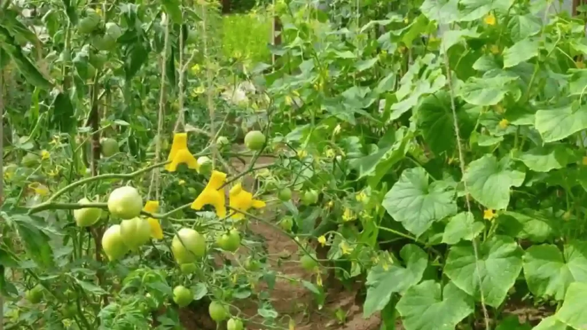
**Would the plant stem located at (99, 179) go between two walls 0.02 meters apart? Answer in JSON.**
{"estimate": true}

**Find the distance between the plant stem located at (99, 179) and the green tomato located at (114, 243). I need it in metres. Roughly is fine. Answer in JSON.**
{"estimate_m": 0.1}

